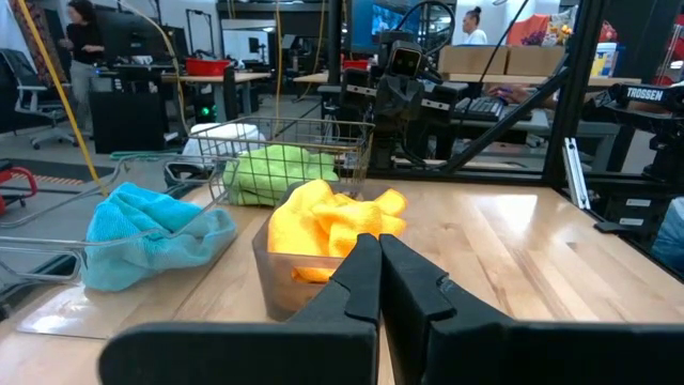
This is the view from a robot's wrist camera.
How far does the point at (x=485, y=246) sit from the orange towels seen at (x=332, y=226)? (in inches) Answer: Roughly 10.0 inches in a straight line.
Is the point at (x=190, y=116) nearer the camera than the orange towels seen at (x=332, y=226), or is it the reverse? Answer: Should be the orange towels seen at (x=332, y=226).
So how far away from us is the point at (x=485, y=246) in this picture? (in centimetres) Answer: It's about 48.9 centimetres away.
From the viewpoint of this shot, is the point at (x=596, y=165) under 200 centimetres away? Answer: no
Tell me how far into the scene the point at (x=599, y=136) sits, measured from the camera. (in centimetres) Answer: Maybe 261.2 centimetres.
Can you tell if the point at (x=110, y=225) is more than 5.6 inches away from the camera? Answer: yes
